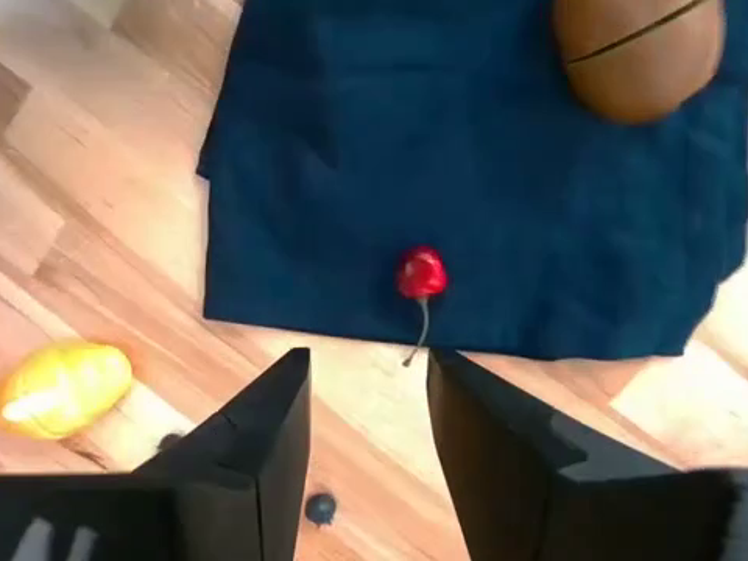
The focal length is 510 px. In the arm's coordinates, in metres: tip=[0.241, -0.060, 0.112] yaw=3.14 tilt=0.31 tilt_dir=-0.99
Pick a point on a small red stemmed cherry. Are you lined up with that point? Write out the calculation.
Small red stemmed cherry: at (423, 279)
Where the gripper would land: (398, 295)
Gap right in the image: about 0.010 m
Gap up in the image: about 0.009 m
Image right, in the arm's axes = (cos(yaw), sin(yaw)) = (cos(3.14), sin(3.14)) = (-1.000, 0.002)
Image up, in the arm's axes = (-sin(yaw), cos(yaw)) = (-0.002, -1.000)
Move = gap right * image right + gap up * image up = 0.010 * (-1.000, 0.002) + 0.009 * (-0.002, -1.000) = (-0.010, -0.009) m
Target = tip + move = (0.241, -0.060) + (-0.010, -0.009) = (0.231, -0.069) m
Distance to move = sqrt((-0.010)^2 + (-0.009)^2) = 0.013 m
Lined up (within 0.02 m)? 0.013 < 0.02, so yes
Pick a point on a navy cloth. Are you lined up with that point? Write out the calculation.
Navy cloth: at (405, 134)
Where the gripper would land: (398, 295)
Gap right in the image: about 0.003 m
Gap up in the image: about 0.069 m
Image right, in the arm's axes = (cos(yaw), sin(yaw)) = (cos(3.14), sin(3.14)) = (-1.000, 0.002)
Image up, in the arm's axes = (-sin(yaw), cos(yaw)) = (-0.002, -1.000)
Move = gap right * image right + gap up * image up = 0.003 * (-1.000, 0.002) + 0.069 * (-0.002, -1.000) = (-0.003, -0.069) m
Target = tip + move = (0.241, -0.060) + (-0.003, -0.069) = (0.238, -0.129) m
Distance to move = sqrt((-0.003)^2 + (-0.069)^2) = 0.069 m
Lined up (within 0.02 m)? 0.069 >= 0.02, so no
